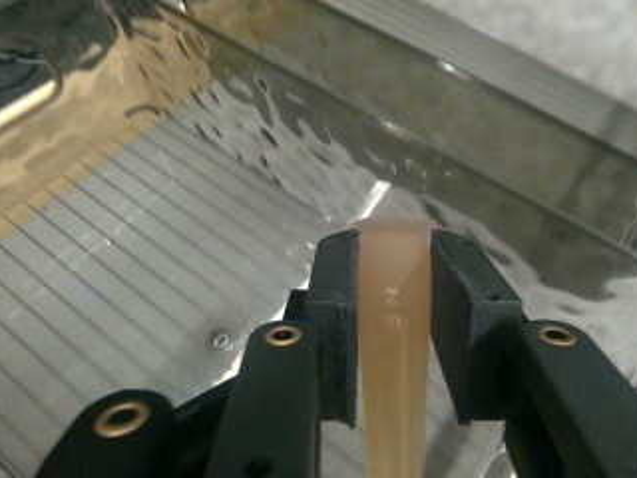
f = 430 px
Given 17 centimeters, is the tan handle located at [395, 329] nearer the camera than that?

yes

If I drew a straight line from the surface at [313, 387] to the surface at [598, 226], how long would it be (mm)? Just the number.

142

